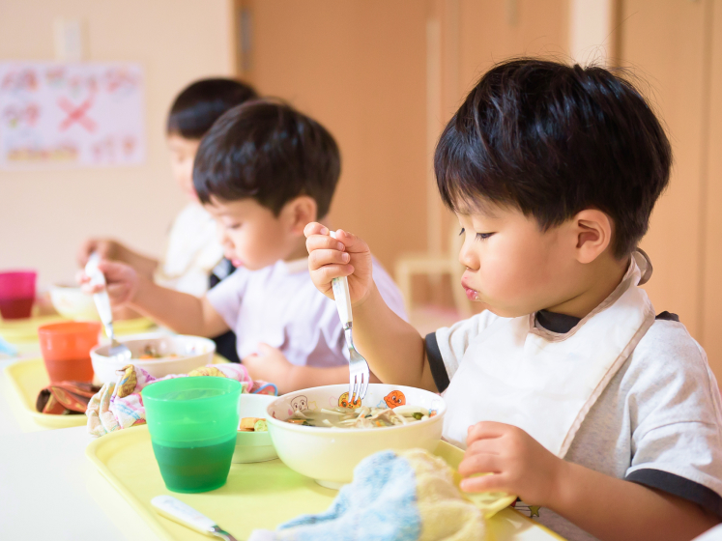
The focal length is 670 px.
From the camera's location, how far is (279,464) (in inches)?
28.1

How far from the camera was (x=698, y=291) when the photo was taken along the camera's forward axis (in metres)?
2.88

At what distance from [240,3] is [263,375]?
3442 millimetres

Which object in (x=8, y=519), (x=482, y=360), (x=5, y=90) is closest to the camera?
(x=8, y=519)

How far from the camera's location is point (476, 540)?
504 millimetres

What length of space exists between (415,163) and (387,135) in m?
0.31

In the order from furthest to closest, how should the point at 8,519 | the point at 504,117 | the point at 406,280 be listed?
the point at 406,280 → the point at 504,117 → the point at 8,519

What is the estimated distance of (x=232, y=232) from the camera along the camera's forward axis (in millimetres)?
1420

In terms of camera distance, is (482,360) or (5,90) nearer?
(482,360)

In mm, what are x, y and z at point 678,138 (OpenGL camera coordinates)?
(1357, 563, -2858)

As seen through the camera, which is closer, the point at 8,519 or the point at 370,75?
the point at 8,519

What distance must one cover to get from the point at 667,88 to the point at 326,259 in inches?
102

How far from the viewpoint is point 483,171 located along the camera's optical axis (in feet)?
2.57

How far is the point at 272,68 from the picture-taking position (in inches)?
166

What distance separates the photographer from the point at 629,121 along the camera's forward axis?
77 cm

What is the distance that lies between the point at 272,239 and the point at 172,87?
2636 mm

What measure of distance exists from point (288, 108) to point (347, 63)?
3230 mm

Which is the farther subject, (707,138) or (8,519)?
(707,138)

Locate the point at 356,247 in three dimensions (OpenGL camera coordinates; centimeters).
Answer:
(-1, 3, -88)

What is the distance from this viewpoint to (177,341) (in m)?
1.09

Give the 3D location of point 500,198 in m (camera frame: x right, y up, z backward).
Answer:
(0.16, 0.08, -0.79)

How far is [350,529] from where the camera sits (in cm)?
50

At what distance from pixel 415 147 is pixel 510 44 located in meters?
1.17
